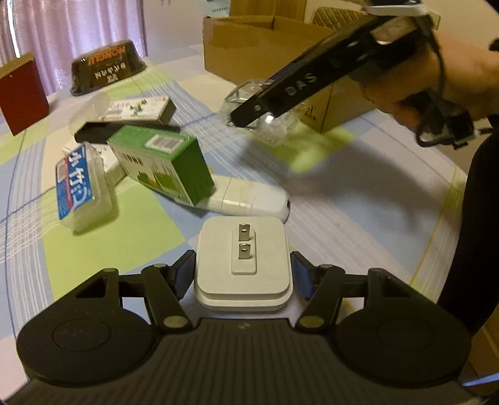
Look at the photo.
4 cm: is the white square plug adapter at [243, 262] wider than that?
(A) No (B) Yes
B
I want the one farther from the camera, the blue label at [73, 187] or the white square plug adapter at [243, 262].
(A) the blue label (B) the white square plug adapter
A
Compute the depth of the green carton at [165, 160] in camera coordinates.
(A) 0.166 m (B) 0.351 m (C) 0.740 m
A
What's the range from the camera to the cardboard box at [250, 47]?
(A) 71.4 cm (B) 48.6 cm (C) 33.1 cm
C
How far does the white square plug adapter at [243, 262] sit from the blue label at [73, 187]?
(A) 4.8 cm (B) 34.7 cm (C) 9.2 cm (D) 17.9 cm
D
